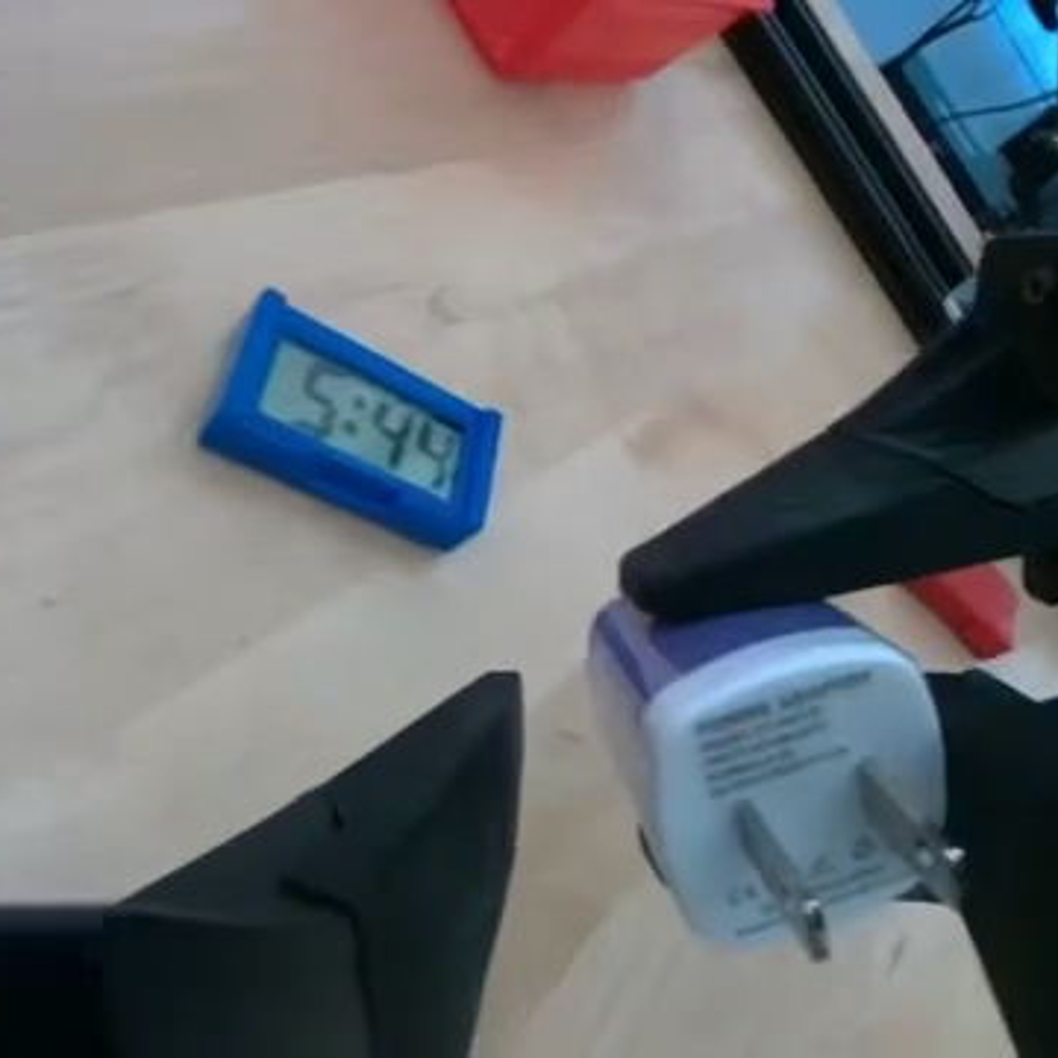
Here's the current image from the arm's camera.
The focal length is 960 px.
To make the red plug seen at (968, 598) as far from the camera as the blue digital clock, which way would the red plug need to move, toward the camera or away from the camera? toward the camera
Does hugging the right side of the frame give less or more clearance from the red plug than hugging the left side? less
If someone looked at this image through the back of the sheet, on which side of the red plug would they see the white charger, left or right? right
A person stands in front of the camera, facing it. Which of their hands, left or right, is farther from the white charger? right
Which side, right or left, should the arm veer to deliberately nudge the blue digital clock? left
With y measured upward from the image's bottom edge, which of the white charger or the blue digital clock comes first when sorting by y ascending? the white charger
